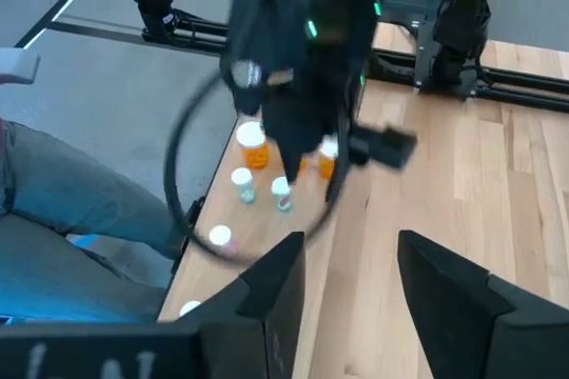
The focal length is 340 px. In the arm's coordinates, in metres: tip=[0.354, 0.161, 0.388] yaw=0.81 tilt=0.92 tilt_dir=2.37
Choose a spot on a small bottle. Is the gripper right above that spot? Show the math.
Small bottle: pixel (278, 185)
Spot straight below the gripper: (328, 361)
Offset right in the image ≈ -0.068 m
Offset up in the image ≈ 0.200 m
Image right, in the arm's axes = (cos(yaw), sin(yaw)) = (cos(0.81), sin(0.81)) = (0.689, 0.724)
Image up, in the arm's axes = (-sin(yaw), cos(yaw)) = (-0.724, 0.689)
Move = offset right × image right + offset up × image up = -0.068 × (0.689, 0.724) + 0.200 × (-0.724, 0.689) = (-0.192, 0.089) m
Target = tip + move = (0.354, 0.161) + (-0.192, 0.089) = (0.162, 0.250) m
Distance to move = √((-0.192)² + 0.089²) = 0.212 m
Lined up (within 0.02 m)? 0.212 ≥ 0.02, so no
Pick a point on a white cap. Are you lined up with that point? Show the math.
White cap: pixel (251, 137)
Spot straight below the gripper: (328, 361)
Offset right in the image ≈ -0.111 m
Offset up in the image ≈ 0.276 m
Image right, in the arm's axes = (cos(yaw), sin(yaw)) = (cos(0.81), sin(0.81)) = (0.689, 0.724)
Image up, in the arm's axes = (-sin(yaw), cos(yaw)) = (-0.724, 0.689)
Move = offset right × image right + offset up × image up = -0.111 × (0.689, 0.724) + 0.276 × (-0.724, 0.689) = (-0.276, 0.110) m
Target = tip + move = (0.354, 0.161) + (-0.276, 0.110) = (0.078, 0.271) m
Distance to move = √((-0.276)² + 0.110²) = 0.297 m
Lined up (within 0.02 m)? 0.297 ≥ 0.02, so no
